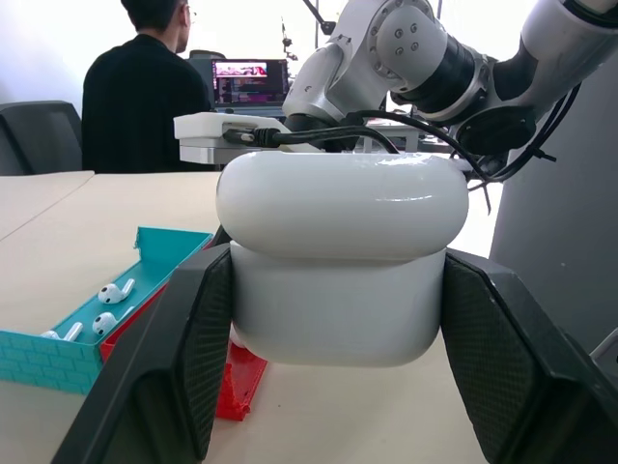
<question>Who is nearer to the camera, the spot at pixel (x=253, y=155) or the spot at pixel (x=451, y=55)?
(A) the spot at pixel (x=253, y=155)
(B) the spot at pixel (x=451, y=55)</question>
<answer>(A) the spot at pixel (x=253, y=155)</answer>
<question>what is distance between the spot at pixel (x=90, y=333) and the spot at pixel (x=253, y=155)
(A) 133 mm
(B) 283 mm</question>
<answer>(B) 283 mm</answer>
<question>I need to know: is the spot at pixel (x=90, y=333) over 400 mm from the camera?
(A) Yes
(B) No</question>
<answer>(B) No</answer>
<question>how far is the spot at pixel (x=218, y=363) from the spot at pixel (x=451, y=55) in real life
(A) 283 mm
(B) 563 mm</question>
<answer>(A) 283 mm</answer>
